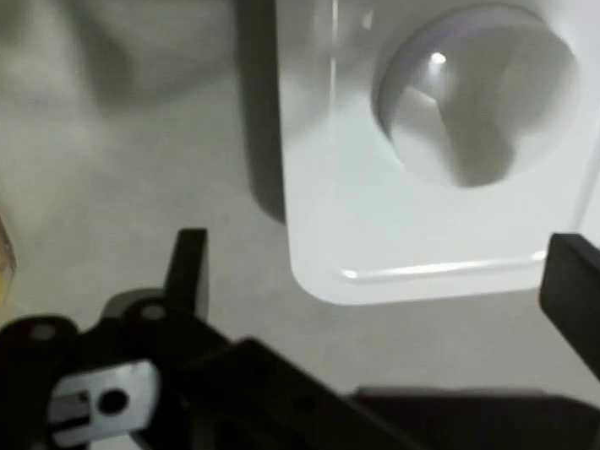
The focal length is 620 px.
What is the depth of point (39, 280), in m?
0.25
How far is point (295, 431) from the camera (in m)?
0.08
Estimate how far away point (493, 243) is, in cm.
20.9
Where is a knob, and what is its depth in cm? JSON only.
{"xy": [480, 103], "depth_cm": 16.5}
